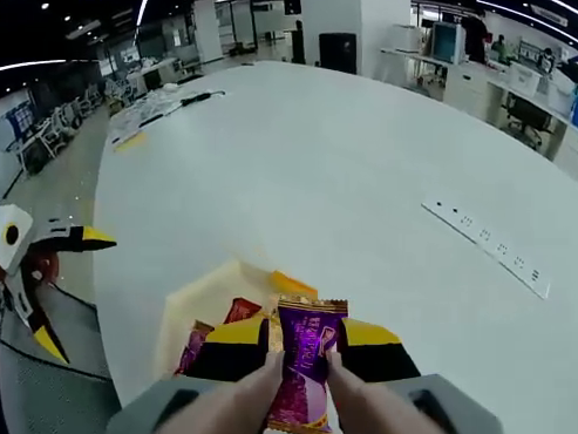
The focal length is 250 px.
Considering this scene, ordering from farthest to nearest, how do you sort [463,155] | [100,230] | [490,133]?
[490,133] > [463,155] > [100,230]

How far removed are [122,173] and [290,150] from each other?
0.49 m

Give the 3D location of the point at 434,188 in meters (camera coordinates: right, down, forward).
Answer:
(0.280, -0.055, 0.418)

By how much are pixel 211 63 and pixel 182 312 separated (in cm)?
647.5

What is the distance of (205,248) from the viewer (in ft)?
1.24

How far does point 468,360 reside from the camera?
0.20 m

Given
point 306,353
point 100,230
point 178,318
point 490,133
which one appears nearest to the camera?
point 306,353

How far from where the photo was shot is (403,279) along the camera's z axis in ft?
0.98

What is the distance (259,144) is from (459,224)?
476mm

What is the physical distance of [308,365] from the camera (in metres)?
0.10

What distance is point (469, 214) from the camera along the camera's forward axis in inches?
14.21

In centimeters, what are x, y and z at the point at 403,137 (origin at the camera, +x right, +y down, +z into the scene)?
(29.1, -20.3, 56.1)

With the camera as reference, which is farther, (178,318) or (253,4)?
(253,4)

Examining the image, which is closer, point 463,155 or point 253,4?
point 463,155

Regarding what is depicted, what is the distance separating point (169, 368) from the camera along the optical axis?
22.7 cm

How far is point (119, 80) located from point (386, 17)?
5.79 metres

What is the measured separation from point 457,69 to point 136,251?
238.4 centimetres

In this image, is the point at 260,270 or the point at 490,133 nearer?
the point at 260,270

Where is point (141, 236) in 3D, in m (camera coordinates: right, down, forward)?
(-0.281, 0.038, 0.409)

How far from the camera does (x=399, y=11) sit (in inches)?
78.74

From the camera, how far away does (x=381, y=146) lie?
1.769 ft

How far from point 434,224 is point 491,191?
0.20 m

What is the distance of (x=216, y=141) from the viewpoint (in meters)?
0.64
